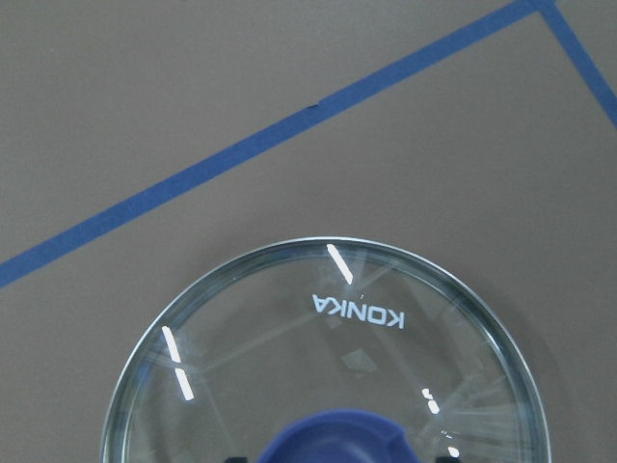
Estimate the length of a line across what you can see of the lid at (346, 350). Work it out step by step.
Physical span: about 16.6 cm
Edge pixels: (134, 350), (518, 350)
Span in pixels = 518 - 134 = 384 px
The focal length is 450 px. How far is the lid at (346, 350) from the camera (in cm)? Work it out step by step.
Distance from the camera = focal length * physical span / span in pixels = 450 * 16.6 / 384 = 19.5 cm
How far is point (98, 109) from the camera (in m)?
0.218
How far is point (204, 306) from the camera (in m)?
0.202
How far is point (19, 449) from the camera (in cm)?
19.7
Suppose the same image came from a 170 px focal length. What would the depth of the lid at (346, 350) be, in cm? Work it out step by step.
Distance from the camera = focal length * physical span / span in pixels = 170 * 16.6 / 384 = 7.3 cm
